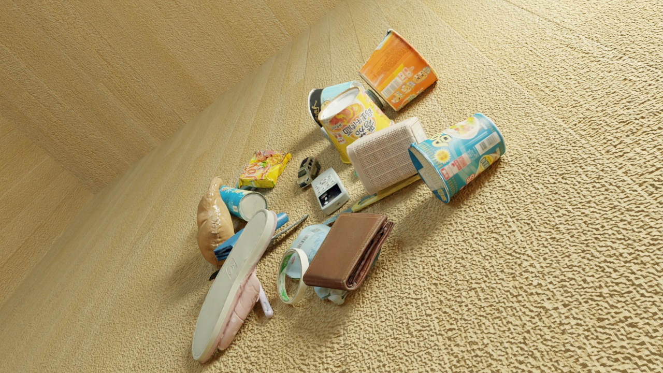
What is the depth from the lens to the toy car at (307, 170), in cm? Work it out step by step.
Opposite edges: (315, 157), (301, 188)
True span parallel to the image plane ≈ 7.5 cm
Apparent span = √((315 - 301)² + (188 - 157)²) = 34 px
Focal length ≈ 480 px
Depth = focal length · true span / apparent span = 480 · 7.5 / 34 = 105.9 cm
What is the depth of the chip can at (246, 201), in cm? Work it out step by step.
Opposite edges: (221, 197), (267, 207)
True span parallel to the image plane ≈ 11.3 cm
Apparent span = √((267 - 221)² + (207 - 197)²) = 47 px
Depth = focal length · true span / apparent span = 480 · 11.3 / 47 = 115.4 cm
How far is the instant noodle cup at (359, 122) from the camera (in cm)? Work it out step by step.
Opposite edges: (350, 82), (389, 126)
True span parallel to the image plane ≈ 12.4 cm
Apparent span = √((389 - 350)² + (126 - 82)²) = 59 px
Depth = focal length · true span / apparent span = 480 · 12.4 / 59 = 100.9 cm
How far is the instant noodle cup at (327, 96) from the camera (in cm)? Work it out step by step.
Opposite edges: (312, 118), (356, 80)
True span parallel to the image plane ≈ 14.5 cm
Apparent span = √((356 - 312)² + (118 - 80)²) = 58 px
Depth = focal length · true span / apparent span = 480 · 14.5 / 58 = 120.0 cm
